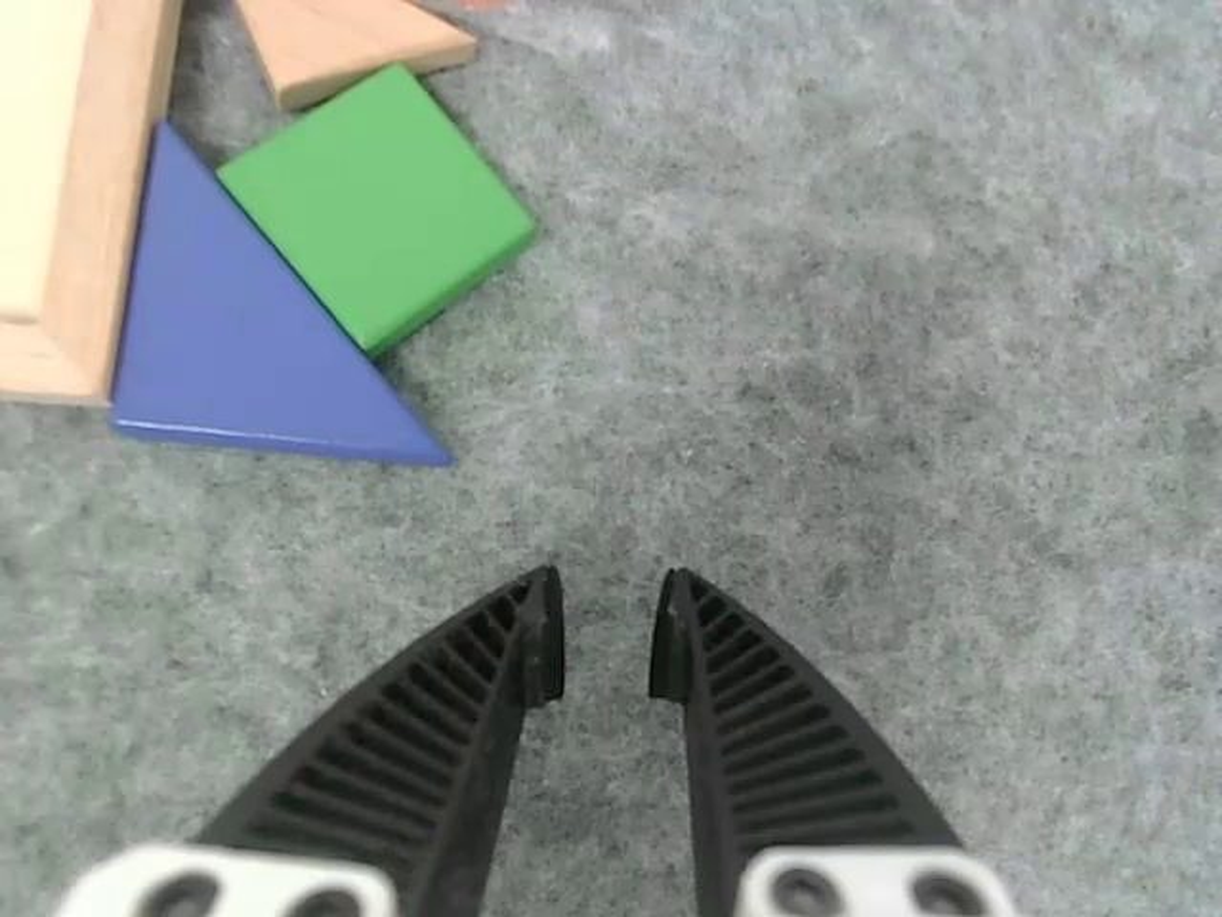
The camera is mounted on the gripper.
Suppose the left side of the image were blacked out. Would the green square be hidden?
yes
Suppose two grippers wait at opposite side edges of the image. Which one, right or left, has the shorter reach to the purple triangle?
left
